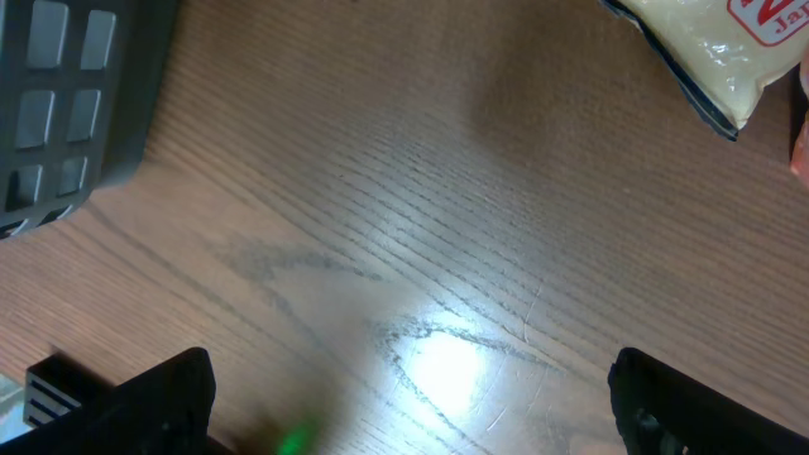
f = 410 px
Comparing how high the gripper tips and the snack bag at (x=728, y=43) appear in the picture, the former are lower.
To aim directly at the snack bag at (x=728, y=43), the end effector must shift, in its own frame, up.
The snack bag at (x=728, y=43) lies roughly 0.14 m from the fingertips.
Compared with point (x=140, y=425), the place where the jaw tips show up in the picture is higher.
